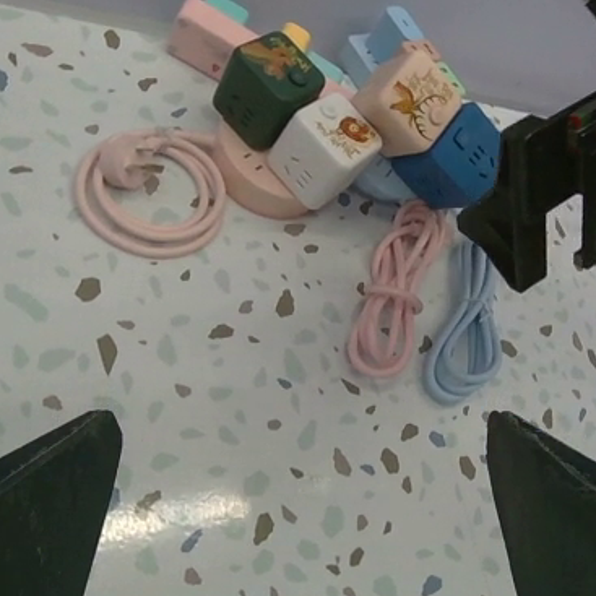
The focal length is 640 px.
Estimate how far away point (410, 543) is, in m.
0.441
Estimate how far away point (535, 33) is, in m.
0.688
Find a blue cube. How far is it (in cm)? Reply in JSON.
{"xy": [452, 174], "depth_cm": 47.7}
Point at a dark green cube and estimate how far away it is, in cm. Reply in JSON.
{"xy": [272, 80], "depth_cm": 44.3}
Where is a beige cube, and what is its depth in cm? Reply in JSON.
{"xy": [410, 101], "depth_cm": 45.6}
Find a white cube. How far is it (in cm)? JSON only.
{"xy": [327, 145], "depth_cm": 44.1}
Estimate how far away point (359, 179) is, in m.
0.524
